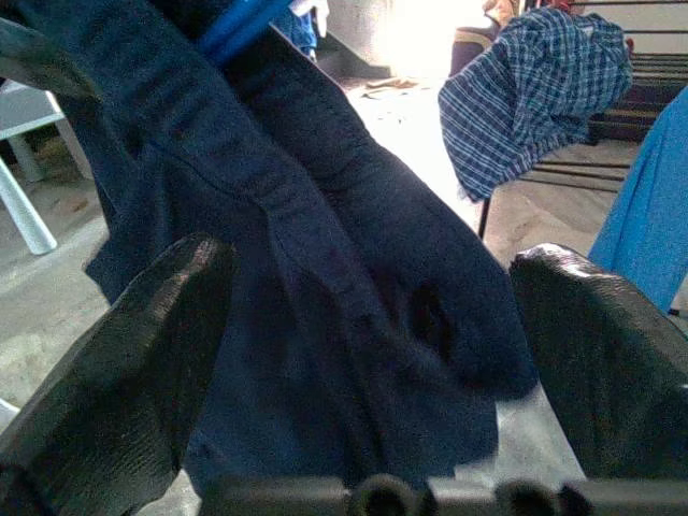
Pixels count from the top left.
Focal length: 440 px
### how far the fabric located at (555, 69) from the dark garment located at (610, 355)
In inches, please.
~23.9 in

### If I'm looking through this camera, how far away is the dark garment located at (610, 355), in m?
~0.068 m

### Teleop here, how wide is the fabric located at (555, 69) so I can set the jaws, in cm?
~28.7 cm

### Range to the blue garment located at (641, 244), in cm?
~56.6 cm

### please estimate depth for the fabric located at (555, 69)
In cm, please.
~56.7 cm

